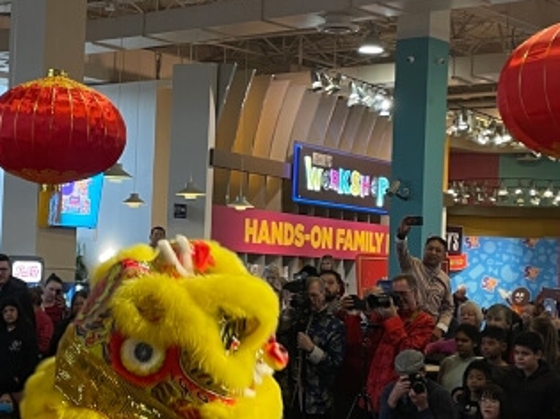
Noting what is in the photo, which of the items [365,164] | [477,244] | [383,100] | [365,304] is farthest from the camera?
[477,244]

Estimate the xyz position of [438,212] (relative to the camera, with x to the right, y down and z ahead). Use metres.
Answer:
(1.71, 0.03, 13.20)

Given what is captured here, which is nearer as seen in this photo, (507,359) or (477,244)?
(507,359)

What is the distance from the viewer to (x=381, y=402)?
648cm

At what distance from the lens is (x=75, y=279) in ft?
39.0

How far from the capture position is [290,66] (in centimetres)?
1947

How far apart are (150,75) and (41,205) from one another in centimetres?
974

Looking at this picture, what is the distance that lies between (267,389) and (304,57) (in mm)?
16806

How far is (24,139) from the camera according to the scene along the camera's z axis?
24.4 feet

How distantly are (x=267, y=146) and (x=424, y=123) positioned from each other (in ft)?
21.7

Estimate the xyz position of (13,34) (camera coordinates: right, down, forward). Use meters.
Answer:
(-2.42, -1.59, 10.91)

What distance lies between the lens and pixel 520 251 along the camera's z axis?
25391mm

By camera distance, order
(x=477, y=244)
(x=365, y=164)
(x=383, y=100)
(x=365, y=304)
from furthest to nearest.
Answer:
(x=477, y=244)
(x=365, y=164)
(x=383, y=100)
(x=365, y=304)

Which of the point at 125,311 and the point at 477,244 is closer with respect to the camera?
the point at 125,311

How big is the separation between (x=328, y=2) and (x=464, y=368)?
22.7 feet

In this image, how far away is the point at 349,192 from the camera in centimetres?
2108

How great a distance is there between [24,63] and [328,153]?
1017cm

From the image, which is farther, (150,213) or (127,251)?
(150,213)

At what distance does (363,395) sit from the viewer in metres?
6.89

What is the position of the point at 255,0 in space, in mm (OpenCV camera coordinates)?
(-286, -2339, 13623)

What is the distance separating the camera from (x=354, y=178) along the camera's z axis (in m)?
21.3

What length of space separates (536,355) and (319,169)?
14031mm

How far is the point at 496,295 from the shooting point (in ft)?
83.4
